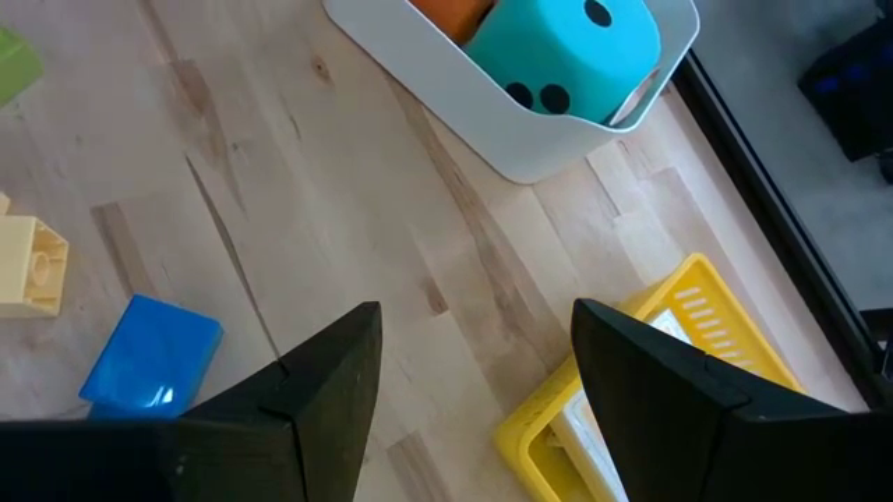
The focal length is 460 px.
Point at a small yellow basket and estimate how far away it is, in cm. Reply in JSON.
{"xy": [692, 293], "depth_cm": 25.3}
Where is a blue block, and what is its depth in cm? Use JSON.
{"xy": [144, 381], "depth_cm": 15.9}
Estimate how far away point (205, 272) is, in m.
0.206
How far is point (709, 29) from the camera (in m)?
2.001
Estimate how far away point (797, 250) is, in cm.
34.7
